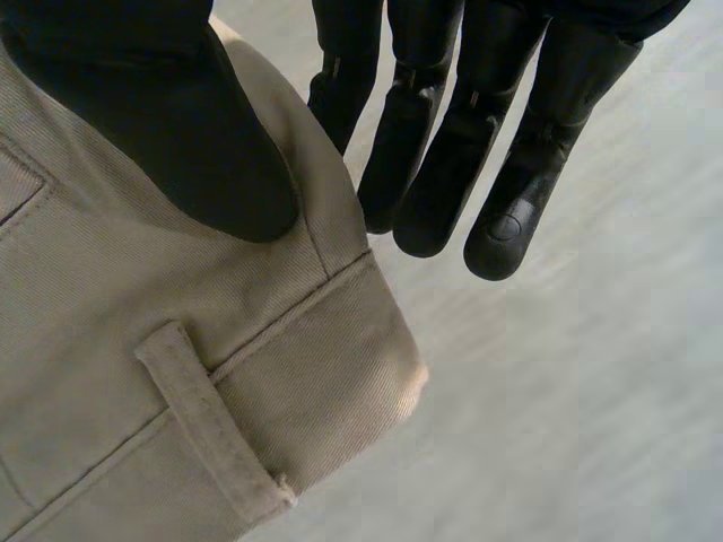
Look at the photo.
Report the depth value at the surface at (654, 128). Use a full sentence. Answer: The surface at (654, 128) lies at roughly 58.4 centimeters from the camera.
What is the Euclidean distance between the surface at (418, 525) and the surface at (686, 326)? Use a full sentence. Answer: The straight-line distance between the surface at (418, 525) and the surface at (686, 326) is 39.0 centimeters.
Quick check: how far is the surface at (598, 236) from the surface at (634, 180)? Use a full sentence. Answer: The Euclidean distance from the surface at (598, 236) to the surface at (634, 180) measures 9.4 centimeters.
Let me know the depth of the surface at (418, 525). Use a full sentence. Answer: The photo places the surface at (418, 525) at a depth of 48.5 centimeters.
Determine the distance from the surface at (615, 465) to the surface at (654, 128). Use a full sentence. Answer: From the surface at (615, 465) to the surface at (654, 128) it is 43.0 centimeters.
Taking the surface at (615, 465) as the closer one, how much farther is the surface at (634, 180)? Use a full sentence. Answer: Compared with the surface at (615, 465), the surface at (634, 180) is farther from the lens by 7.7 centimeters.
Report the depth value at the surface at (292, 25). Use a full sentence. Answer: The camera is separated from the surface at (292, 25) by 64.9 centimeters.
